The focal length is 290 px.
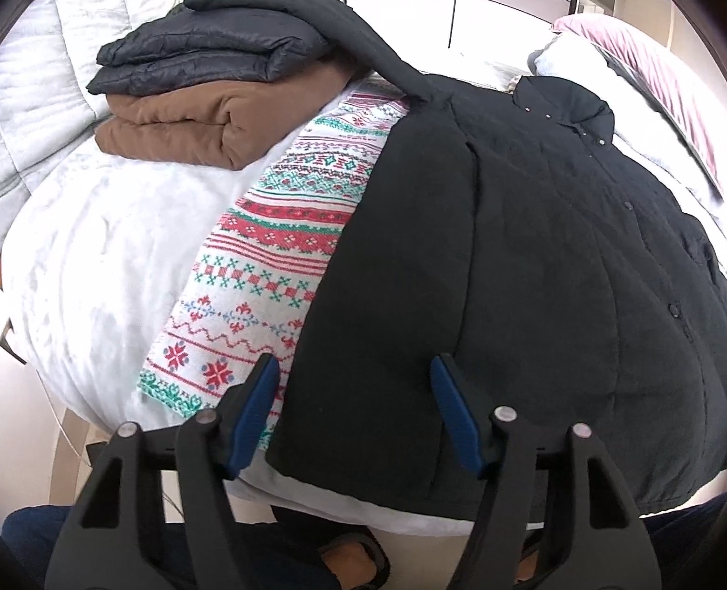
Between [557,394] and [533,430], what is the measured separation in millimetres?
68

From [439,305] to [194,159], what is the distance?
0.855ft

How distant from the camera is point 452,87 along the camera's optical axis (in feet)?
1.137

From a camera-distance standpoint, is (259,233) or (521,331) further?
(259,233)

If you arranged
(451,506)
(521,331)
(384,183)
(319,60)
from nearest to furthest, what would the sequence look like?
(451,506) < (521,331) < (384,183) < (319,60)

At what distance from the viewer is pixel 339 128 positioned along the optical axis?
277 millimetres

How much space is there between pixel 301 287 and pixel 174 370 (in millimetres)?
85

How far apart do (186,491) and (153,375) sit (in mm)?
106

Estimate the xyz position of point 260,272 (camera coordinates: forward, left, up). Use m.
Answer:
(0.158, 0.060, 0.013)

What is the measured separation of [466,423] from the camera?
0.237ft

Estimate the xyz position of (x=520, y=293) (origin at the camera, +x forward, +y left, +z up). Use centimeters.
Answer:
(13.7, -8.4, 0.1)

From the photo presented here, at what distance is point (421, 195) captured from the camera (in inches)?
6.69

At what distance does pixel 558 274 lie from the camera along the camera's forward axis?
0.471 feet

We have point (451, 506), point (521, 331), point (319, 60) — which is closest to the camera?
point (451, 506)

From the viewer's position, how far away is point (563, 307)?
13.3 cm

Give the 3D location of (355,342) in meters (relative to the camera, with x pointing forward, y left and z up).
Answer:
(0.114, 0.003, -0.019)

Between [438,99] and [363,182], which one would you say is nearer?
[363,182]

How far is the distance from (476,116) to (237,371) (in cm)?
37.0

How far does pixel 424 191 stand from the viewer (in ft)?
0.566

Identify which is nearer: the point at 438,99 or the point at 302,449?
the point at 302,449

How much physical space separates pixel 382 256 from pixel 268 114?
8.27 inches

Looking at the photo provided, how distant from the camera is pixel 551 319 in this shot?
130mm

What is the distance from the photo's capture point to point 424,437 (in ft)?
0.318
